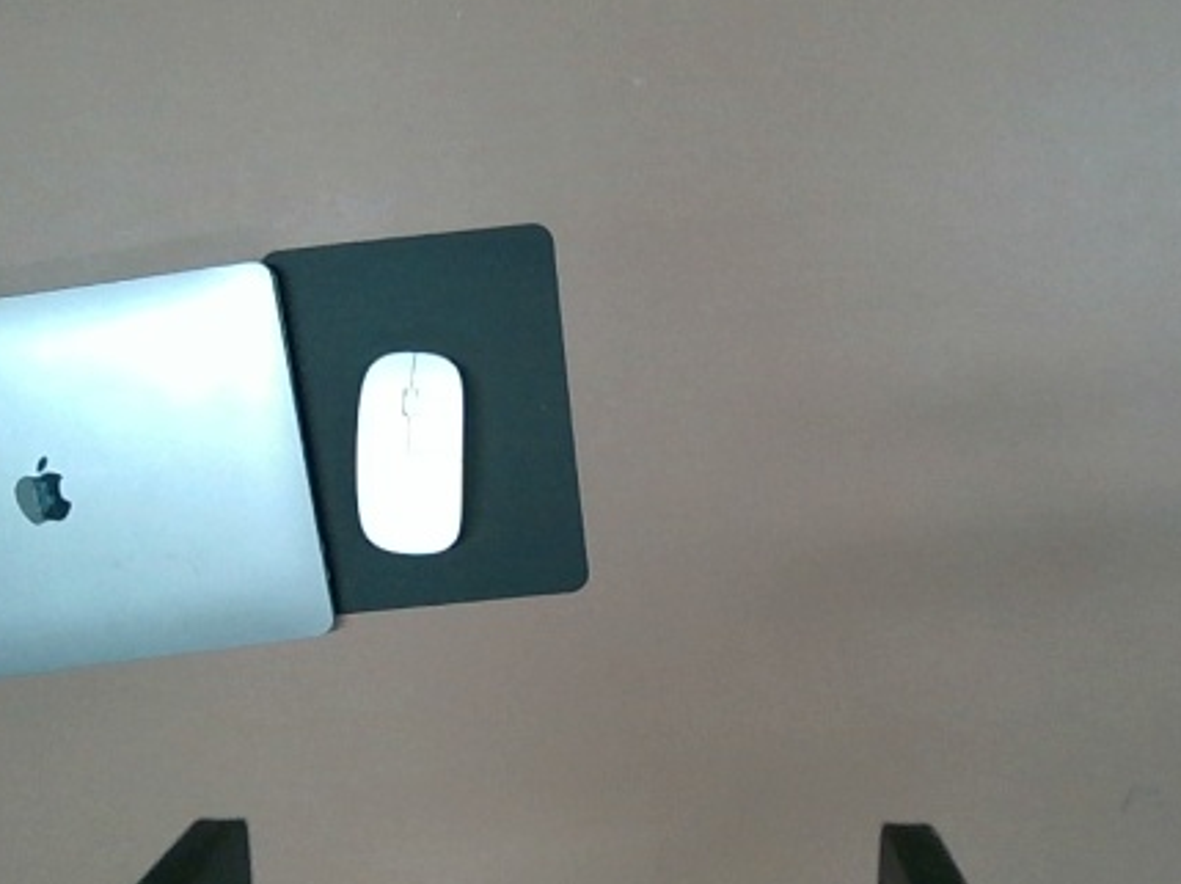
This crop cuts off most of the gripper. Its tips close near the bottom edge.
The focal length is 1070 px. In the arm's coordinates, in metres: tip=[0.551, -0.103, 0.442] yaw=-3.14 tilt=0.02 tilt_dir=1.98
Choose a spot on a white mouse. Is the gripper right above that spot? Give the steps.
White mouse: pixel (411, 395)
Spot straight below the gripper: (608, 504)
Offset right in the image: about -0.106 m
Offset up in the image: about 0.064 m
Image right, in the arm's axes = (cos(yaw), sin(yaw)) = (cos(-3.14), sin(-3.14)) = (-1.000, -0.002)
Image up, in the arm's axes = (-sin(yaw), cos(yaw)) = (0.002, -1.000)
Move = offset right * image right + offset up * image up = -0.106 * (-1.000, -0.002) + 0.064 * (0.002, -1.000) = (0.106, -0.064) m
Goal = tip + move = (0.551, -0.103) + (0.106, -0.064) = (0.657, -0.167) m
Distance to move = sqrt(0.106^2 + (-0.064)^2) = 0.124 m
Lined up (within 0.02 m)? 0.124 >= 0.02, so no
